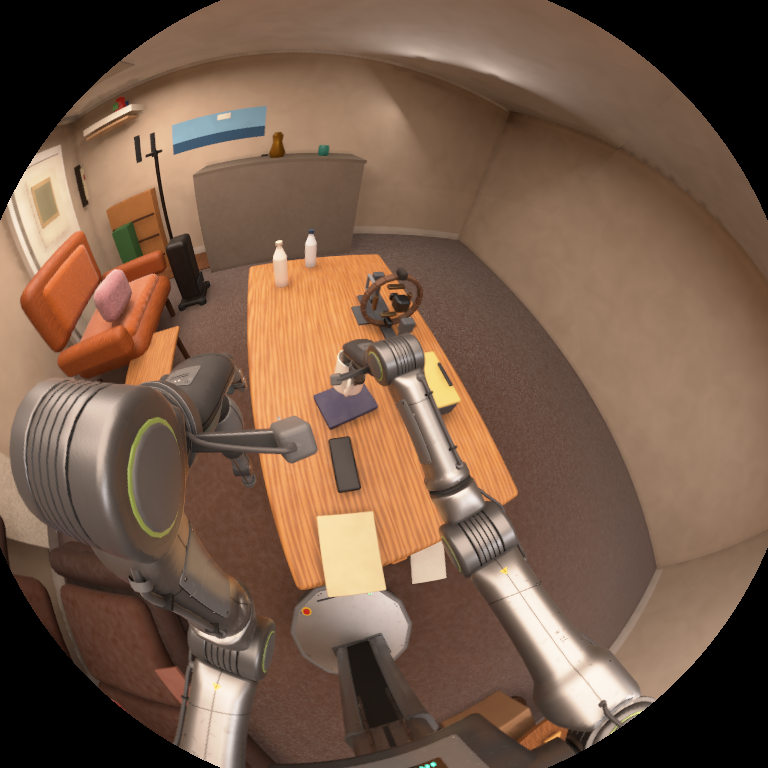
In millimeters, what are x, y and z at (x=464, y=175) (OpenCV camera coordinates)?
(1233, -3194, 2782)

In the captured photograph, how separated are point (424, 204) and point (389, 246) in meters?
0.97

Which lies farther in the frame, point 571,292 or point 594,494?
point 571,292

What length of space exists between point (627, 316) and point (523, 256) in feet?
5.50

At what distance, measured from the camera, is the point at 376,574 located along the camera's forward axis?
21.35 inches

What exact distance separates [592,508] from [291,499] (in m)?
2.54

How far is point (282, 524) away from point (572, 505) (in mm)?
2255

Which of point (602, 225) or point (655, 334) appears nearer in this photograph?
point (655, 334)

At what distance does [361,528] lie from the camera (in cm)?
61.0

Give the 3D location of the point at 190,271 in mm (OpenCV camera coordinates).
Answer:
(-1795, -1044, 1683)

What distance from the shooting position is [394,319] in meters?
1.04

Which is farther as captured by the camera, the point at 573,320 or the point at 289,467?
the point at 573,320

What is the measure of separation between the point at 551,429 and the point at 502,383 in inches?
26.19

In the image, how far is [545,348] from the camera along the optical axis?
2.63 metres

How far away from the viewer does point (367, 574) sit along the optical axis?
53.8 cm

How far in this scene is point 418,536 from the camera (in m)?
0.64

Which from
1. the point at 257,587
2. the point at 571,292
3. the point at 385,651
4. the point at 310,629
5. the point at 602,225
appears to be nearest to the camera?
the point at 385,651

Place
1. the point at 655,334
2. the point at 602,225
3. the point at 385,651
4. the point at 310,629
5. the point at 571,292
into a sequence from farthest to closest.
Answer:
1. the point at 571,292
2. the point at 602,225
3. the point at 655,334
4. the point at 310,629
5. the point at 385,651

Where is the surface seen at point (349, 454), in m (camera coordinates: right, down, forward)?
(-0.102, 0.209, 0.723)

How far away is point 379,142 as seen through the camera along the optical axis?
2109mm

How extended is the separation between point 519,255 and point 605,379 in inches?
80.40

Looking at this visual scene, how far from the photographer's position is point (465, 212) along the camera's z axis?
3418 mm

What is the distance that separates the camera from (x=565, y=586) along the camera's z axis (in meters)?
1.16
